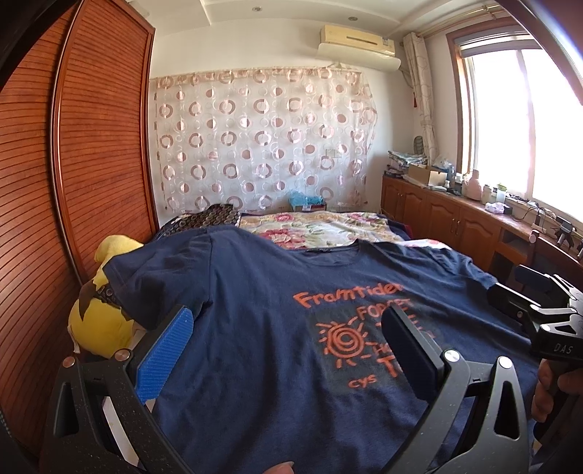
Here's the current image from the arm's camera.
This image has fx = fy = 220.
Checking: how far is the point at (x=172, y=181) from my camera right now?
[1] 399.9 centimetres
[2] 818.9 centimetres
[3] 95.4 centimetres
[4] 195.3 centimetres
[4]
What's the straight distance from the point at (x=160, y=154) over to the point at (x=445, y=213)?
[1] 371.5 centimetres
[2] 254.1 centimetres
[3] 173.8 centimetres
[2]
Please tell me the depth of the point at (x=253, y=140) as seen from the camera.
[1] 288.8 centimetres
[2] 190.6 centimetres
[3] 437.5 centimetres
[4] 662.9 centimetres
[2]
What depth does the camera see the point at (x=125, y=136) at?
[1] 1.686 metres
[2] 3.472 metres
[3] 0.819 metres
[3]
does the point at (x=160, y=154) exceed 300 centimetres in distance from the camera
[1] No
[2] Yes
[1]
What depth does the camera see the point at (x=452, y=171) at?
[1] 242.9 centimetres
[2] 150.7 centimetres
[2]
